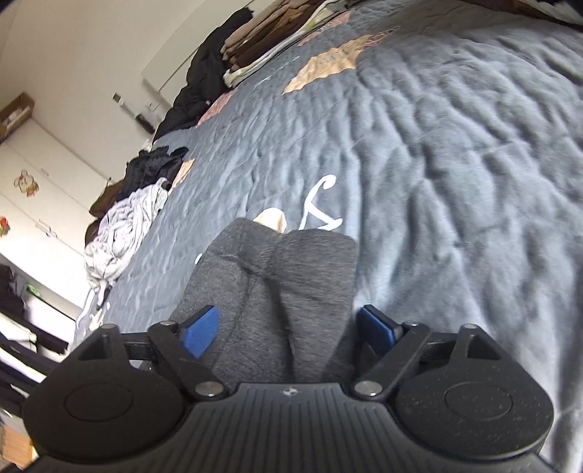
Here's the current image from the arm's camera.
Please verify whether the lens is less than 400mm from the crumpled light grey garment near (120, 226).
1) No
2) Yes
1
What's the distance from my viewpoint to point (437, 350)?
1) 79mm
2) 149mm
1
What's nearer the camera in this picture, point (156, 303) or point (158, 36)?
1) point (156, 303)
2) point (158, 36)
1
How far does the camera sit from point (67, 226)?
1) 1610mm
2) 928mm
1
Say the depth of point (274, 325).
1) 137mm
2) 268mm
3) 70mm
1
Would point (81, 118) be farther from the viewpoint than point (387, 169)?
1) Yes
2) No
1
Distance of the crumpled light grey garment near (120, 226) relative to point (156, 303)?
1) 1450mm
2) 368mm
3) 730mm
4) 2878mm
2
